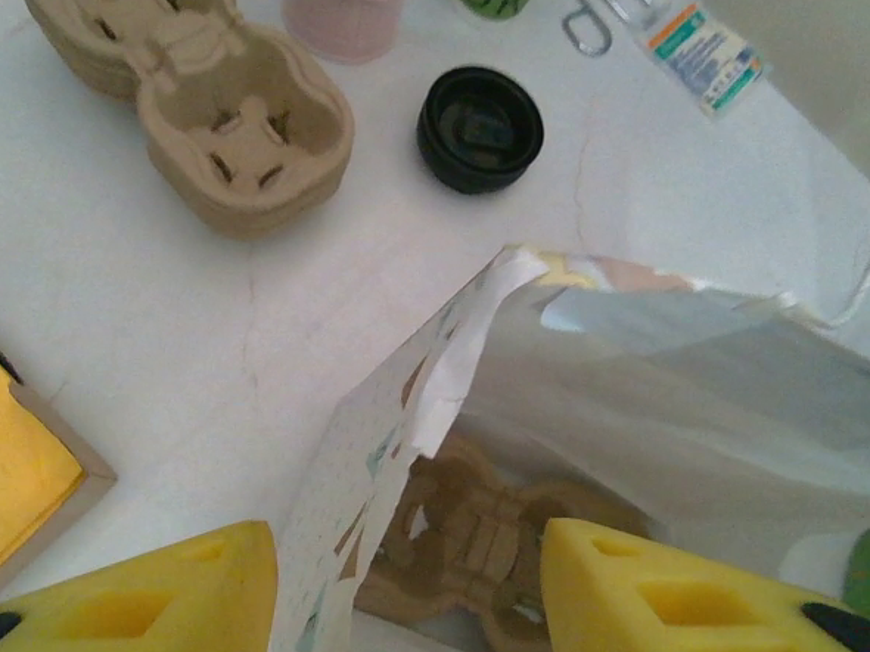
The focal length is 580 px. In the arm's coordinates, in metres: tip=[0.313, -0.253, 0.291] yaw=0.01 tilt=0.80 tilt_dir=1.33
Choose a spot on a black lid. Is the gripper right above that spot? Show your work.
Black lid: pixel (481, 132)
Where the gripper would land: (296, 535)
Offset right in the image ≈ 0.119 m
Offset up in the image ≈ 0.280 m
Image right, in the arm's axes = (cos(yaw), sin(yaw)) = (cos(0.01), sin(0.01)) = (1.000, 0.010)
Image up, in the arm's axes = (-sin(yaw), cos(yaw)) = (-0.010, 1.000)
Move = offset right × image right + offset up × image up = 0.119 × (1.000, 0.010) + 0.280 × (-0.010, 1.000) = (0.116, 0.281) m
New position = tip + move = (0.313, -0.253) + (0.116, 0.281) = (0.429, 0.028) m
Distance to move = √(0.116² + 0.281²) = 0.304 m
Lined up (within 0.02 m)? 0.304 ≥ 0.02, so no
